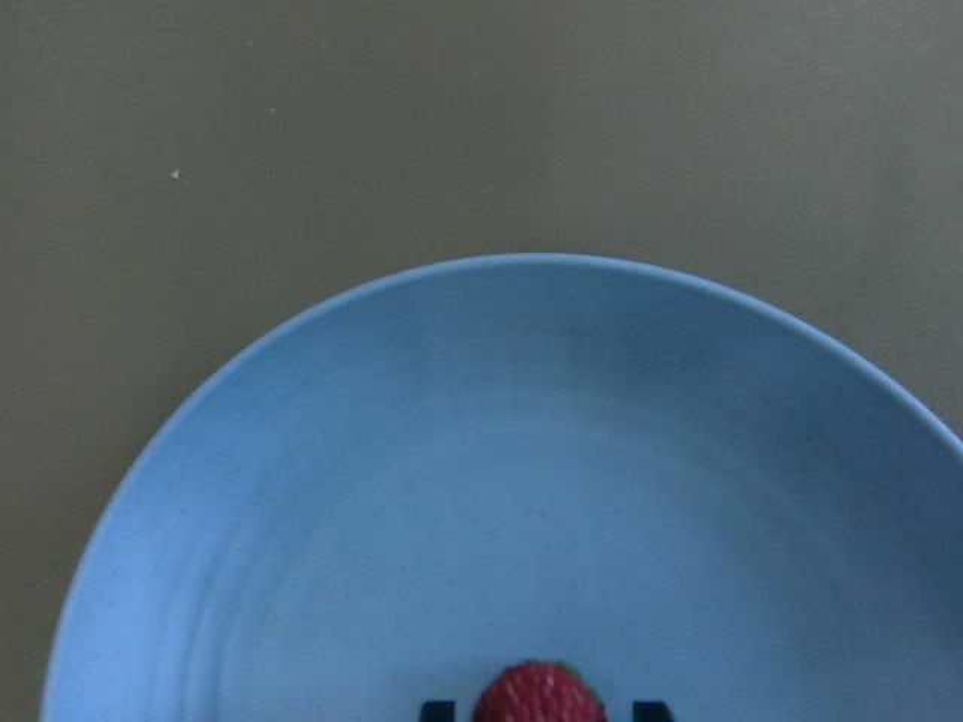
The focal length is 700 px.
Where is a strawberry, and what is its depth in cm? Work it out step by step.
Location: (533, 691)
Edges: (483, 691), (593, 691)
Apparent size = 593 − 483 = 110 px
Actual size ≈ 2.5 cm
Distance = focal length × actual size ÷ apparent size = 700 × 2.5 ÷ 110 = 15.9 cm
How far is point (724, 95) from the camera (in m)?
0.179
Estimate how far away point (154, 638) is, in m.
0.172
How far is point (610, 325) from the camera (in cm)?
16.0
